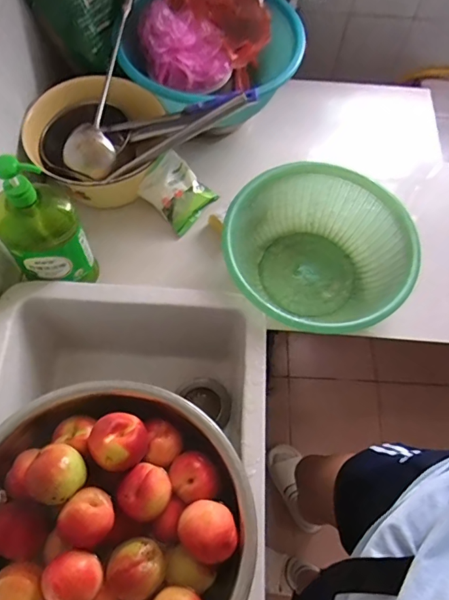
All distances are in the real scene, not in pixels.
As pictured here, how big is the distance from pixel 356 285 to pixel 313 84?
0.461 m

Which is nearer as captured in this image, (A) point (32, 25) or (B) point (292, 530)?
(A) point (32, 25)

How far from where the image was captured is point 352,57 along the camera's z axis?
1146 mm

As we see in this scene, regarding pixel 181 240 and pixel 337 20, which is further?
pixel 337 20

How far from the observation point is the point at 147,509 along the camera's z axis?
0.550 meters

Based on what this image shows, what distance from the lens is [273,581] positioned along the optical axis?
114.4 centimetres

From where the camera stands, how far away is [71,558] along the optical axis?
0.519 metres

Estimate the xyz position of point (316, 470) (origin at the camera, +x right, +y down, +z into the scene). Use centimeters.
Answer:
(18.5, 34.3, 87.4)

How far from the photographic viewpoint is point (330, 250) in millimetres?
828

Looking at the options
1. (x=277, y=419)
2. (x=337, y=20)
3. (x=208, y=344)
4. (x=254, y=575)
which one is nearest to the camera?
(x=254, y=575)

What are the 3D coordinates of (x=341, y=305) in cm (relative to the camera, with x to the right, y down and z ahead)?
(20.2, 1.3, 78.8)

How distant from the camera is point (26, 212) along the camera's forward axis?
2.052ft

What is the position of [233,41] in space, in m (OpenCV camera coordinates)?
(0.017, -0.496, 0.940)

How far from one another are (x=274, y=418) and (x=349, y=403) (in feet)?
0.815

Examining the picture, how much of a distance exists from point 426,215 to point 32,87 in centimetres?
80.6

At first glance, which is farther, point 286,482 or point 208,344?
point 286,482

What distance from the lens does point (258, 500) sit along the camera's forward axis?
56.7cm

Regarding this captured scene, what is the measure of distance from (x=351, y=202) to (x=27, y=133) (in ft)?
1.795

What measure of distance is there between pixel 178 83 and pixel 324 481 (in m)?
0.813

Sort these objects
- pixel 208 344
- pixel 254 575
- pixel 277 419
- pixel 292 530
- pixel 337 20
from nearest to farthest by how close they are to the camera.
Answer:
pixel 254 575 → pixel 208 344 → pixel 337 20 → pixel 292 530 → pixel 277 419

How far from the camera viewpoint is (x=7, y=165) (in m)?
0.557

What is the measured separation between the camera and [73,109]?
0.796m

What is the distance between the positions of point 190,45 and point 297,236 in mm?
409
